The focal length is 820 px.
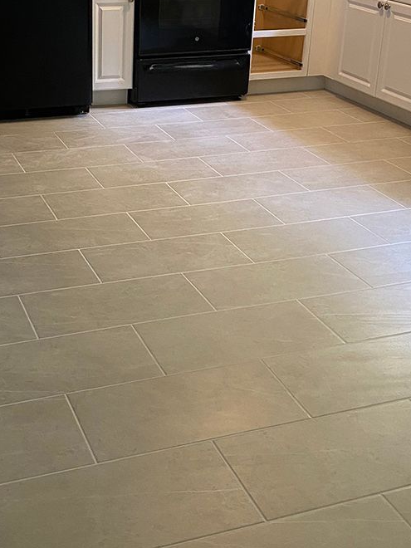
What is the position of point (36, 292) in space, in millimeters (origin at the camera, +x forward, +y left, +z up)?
(2765, 572, -63)

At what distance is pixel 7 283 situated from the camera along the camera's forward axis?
281 centimetres

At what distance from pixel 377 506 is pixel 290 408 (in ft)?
1.28

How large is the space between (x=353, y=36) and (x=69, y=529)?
4.01 meters

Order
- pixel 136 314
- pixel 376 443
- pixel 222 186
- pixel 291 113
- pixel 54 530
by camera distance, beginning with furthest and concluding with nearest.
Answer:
pixel 291 113, pixel 222 186, pixel 136 314, pixel 376 443, pixel 54 530

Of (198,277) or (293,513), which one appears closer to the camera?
(293,513)

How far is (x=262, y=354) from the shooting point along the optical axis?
2.52m

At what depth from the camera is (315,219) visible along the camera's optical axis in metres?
3.49

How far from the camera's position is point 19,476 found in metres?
1.96

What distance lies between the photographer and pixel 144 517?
188 centimetres

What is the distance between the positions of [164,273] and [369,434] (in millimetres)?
1025

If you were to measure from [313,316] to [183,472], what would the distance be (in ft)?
2.94

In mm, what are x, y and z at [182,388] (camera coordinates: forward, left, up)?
(2331, 67, -313)

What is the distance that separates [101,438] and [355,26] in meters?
3.71

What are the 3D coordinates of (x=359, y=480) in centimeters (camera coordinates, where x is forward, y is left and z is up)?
(205, -36, -48)

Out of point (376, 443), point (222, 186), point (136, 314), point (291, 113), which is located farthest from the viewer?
point (291, 113)

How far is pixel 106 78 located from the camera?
15.7 ft

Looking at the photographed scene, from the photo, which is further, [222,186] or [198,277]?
[222,186]

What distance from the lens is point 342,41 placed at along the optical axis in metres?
5.19

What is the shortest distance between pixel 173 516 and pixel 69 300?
103 cm

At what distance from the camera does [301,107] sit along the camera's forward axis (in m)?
5.16

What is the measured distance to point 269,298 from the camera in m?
2.84
